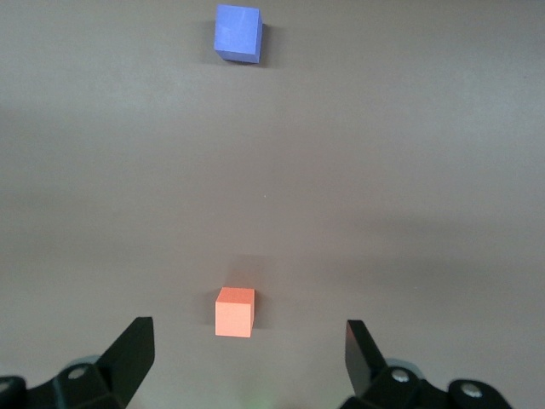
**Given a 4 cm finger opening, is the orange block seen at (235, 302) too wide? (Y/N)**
Y

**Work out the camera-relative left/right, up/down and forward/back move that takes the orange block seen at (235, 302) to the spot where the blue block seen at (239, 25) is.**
1.7 cm to the right, 42.0 cm up, 9.9 cm back

